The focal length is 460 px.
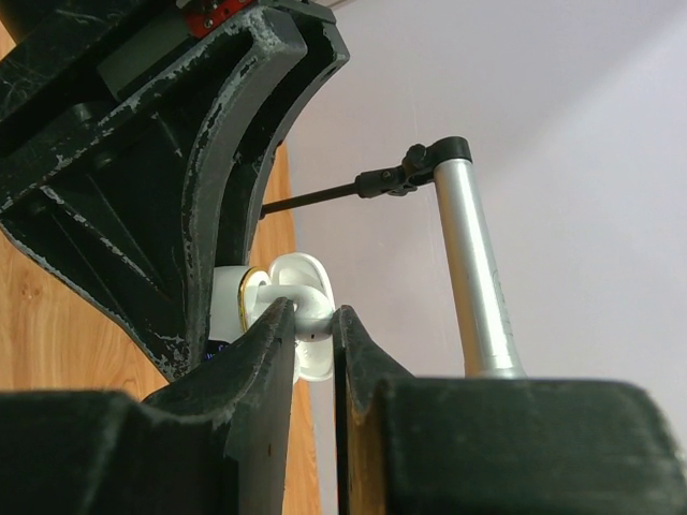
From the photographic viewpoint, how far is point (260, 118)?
0.146 m

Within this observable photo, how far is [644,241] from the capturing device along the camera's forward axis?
1.809 ft

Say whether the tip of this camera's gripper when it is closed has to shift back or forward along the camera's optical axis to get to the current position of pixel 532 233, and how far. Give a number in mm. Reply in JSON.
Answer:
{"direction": "forward", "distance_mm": 461}

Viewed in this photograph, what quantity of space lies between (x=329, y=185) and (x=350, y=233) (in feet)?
0.300

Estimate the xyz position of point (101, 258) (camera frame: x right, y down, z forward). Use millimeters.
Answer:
(-75, 0, 140)

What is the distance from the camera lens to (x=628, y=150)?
56.1 centimetres

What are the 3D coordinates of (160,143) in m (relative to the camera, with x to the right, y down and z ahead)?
(-0.048, -0.030, 0.119)

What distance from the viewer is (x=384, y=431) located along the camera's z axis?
0.109 feet

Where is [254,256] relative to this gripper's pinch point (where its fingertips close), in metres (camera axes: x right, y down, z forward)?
(-0.122, -0.018, 0.537)

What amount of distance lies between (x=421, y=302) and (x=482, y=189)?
18.2 cm

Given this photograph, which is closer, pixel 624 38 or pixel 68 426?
pixel 68 426

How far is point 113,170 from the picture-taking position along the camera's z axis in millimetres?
126

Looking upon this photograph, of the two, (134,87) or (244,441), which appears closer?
(244,441)

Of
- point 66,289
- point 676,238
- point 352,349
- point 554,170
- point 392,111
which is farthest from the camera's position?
point 392,111

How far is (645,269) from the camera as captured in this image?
55.0 centimetres

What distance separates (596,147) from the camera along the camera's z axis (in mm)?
578

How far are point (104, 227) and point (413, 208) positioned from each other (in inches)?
23.27

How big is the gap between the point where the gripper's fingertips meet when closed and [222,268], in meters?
0.035

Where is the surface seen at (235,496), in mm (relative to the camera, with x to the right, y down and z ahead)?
(-15, 33, 62)

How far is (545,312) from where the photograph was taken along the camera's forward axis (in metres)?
0.600

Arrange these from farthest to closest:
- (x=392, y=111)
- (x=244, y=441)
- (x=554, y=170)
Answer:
(x=392, y=111), (x=554, y=170), (x=244, y=441)

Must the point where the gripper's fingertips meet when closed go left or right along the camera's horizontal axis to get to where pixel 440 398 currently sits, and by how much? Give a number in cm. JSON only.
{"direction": "right", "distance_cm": 1.7}

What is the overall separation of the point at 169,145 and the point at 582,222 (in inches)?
22.83

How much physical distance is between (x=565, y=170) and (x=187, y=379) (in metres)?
0.614

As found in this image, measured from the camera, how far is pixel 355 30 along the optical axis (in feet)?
2.459

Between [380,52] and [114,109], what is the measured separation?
0.695m

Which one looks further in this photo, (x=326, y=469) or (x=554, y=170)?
(x=326, y=469)
